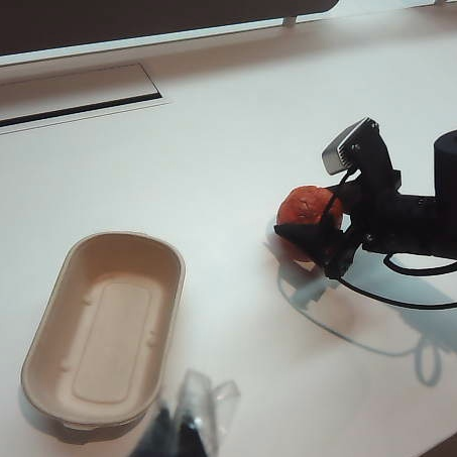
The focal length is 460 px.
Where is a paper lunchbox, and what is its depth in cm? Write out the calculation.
Position in the image: (106, 333)
Edges: (79, 439), (121, 232)
Size in the image = √((121 - 79)² + (439 - 232)²) = 211 px
True size ≈ 19.4 cm
Depth = focal length · true size / size in the image = 460 · 19.4 / 211 = 42.3 cm
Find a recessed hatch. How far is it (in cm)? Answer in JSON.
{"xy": [28, 101], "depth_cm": 66.0}
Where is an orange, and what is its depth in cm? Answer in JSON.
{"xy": [305, 208], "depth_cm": 49.3}
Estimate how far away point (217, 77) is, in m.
0.753
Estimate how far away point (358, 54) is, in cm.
85.3
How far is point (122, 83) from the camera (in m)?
0.713
